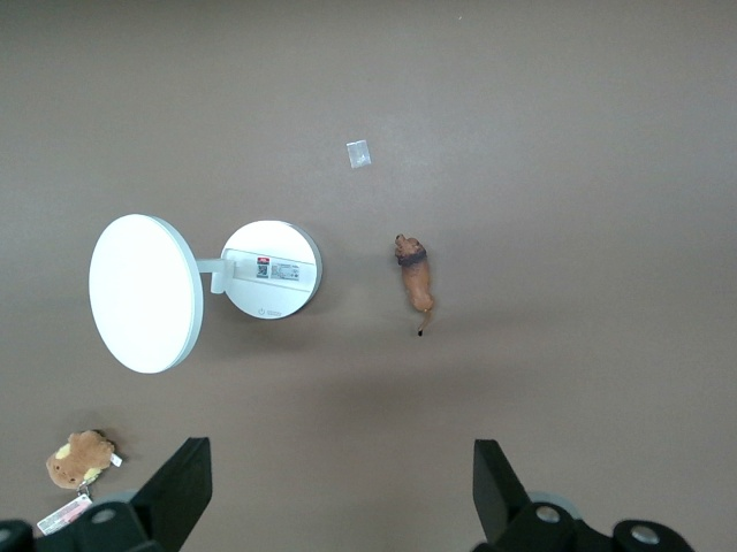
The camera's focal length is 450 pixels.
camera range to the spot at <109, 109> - 550 millimetres
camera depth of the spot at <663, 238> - 526 millimetres
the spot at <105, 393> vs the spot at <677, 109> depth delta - 90 millimetres
